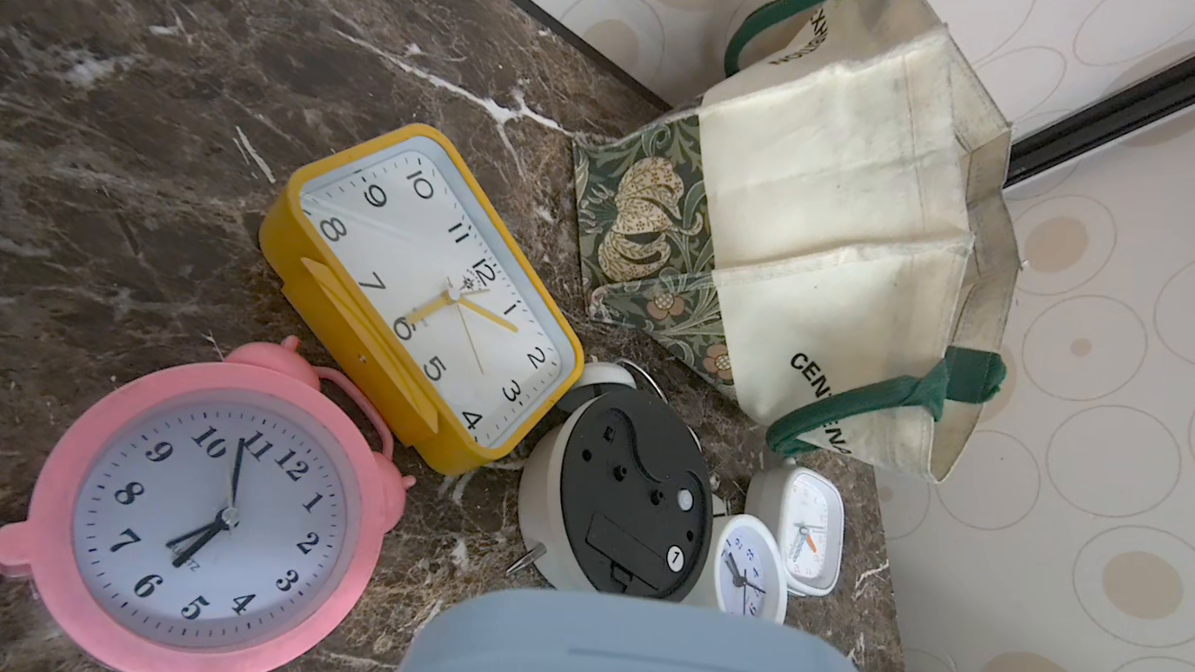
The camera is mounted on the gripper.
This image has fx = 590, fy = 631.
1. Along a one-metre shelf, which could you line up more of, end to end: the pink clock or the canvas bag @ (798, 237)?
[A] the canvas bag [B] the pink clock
B
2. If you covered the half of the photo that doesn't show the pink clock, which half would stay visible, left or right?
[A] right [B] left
B
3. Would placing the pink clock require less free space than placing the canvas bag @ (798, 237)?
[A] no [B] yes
B
